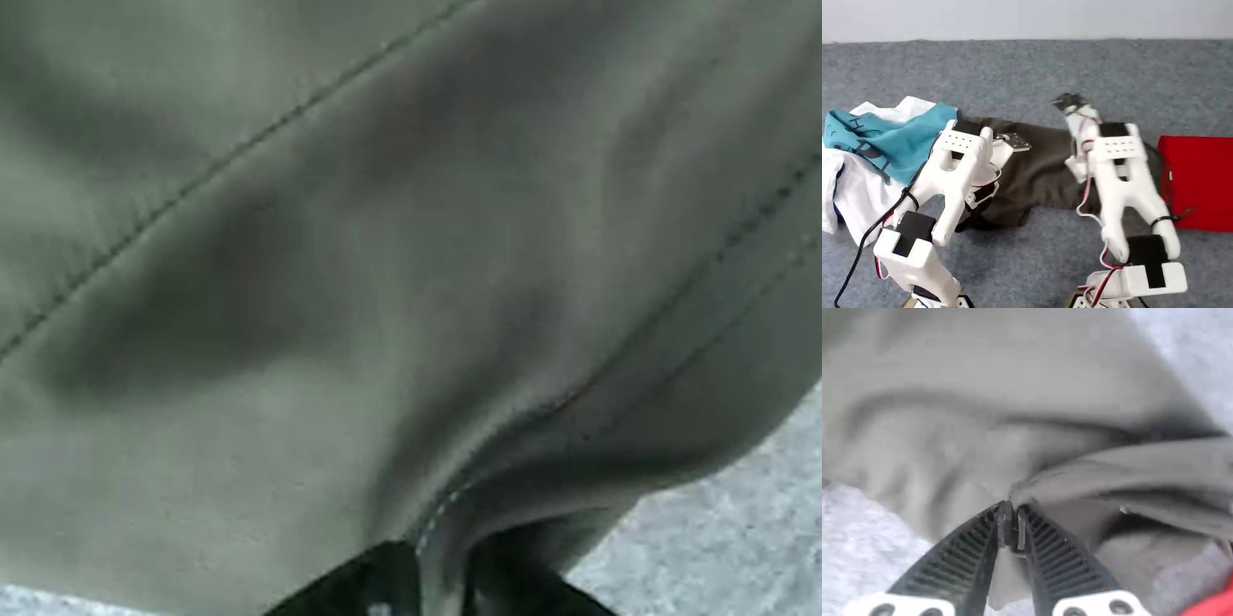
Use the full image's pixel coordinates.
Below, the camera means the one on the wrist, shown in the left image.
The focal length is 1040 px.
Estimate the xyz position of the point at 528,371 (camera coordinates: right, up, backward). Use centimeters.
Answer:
(1.5, -0.8, -13.4)

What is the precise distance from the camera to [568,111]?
0.383 ft

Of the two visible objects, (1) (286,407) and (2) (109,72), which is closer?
(2) (109,72)

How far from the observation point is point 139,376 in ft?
0.405

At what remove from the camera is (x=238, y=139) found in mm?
112

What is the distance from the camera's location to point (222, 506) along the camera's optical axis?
137 millimetres

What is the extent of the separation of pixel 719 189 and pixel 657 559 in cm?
7.7

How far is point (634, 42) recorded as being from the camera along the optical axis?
0.114 metres

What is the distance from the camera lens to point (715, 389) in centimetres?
13.7

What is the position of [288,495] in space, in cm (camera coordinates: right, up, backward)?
(-1.6, -2.5, -13.8)

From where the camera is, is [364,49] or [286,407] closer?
[364,49]

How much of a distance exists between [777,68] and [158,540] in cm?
9.7

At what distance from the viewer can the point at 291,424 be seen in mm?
131

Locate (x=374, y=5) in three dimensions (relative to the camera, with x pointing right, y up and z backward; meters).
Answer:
(-0.003, 0.030, -0.107)

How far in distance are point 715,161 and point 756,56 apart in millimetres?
13

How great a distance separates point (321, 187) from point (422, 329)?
0.023 m

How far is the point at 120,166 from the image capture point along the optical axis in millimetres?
112

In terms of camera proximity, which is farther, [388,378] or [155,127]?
[388,378]

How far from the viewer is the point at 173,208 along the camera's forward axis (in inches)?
4.51
